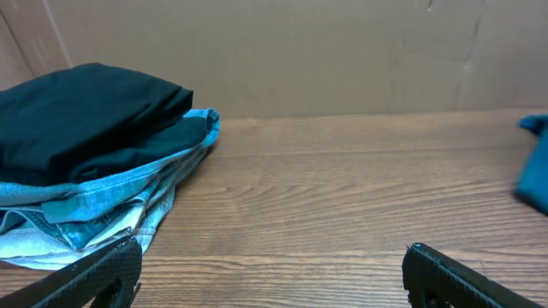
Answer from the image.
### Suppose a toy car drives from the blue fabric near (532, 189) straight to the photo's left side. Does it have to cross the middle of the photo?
yes

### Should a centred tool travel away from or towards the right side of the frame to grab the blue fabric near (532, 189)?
towards

